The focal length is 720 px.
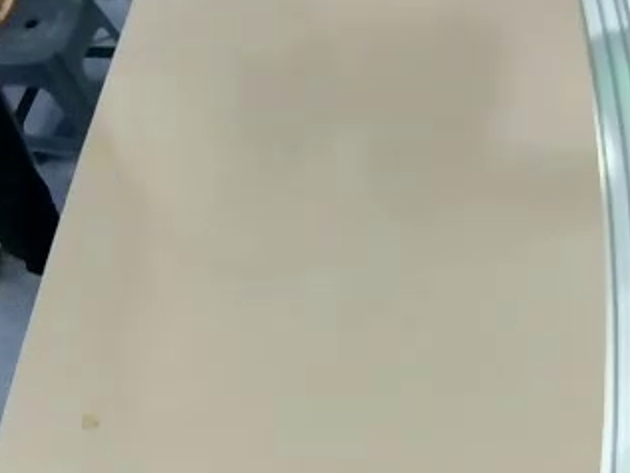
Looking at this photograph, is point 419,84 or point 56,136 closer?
point 419,84

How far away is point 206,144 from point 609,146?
0.53 m

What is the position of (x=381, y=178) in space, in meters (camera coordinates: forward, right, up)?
(0.774, 0.072, 0.062)

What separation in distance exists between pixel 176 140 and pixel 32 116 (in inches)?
54.39

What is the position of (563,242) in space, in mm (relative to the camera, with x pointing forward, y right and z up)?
(717, 256, -2)

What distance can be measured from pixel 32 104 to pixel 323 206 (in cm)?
156.8

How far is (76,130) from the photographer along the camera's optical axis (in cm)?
186.1

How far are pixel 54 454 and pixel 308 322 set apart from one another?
11.32 inches

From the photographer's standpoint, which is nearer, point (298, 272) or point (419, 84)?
point (298, 272)

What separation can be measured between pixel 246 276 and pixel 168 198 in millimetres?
136

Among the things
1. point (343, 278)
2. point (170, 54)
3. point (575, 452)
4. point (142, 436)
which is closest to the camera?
point (575, 452)

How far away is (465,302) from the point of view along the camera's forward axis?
2.293 ft

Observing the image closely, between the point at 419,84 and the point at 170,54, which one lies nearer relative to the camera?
the point at 419,84

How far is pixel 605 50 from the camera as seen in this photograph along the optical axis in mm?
999

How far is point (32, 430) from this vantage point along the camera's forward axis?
68.2 centimetres

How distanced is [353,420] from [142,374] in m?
0.22

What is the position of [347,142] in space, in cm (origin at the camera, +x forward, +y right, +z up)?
(79.9, 3.8, 10.4)

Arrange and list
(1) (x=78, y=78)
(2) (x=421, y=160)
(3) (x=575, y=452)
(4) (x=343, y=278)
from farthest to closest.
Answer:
1. (1) (x=78, y=78)
2. (2) (x=421, y=160)
3. (4) (x=343, y=278)
4. (3) (x=575, y=452)

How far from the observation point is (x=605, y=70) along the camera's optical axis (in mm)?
983

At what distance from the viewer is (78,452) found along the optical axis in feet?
2.19

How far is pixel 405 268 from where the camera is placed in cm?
72.2

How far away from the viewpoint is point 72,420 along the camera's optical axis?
683 millimetres

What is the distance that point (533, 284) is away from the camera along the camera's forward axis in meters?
0.70
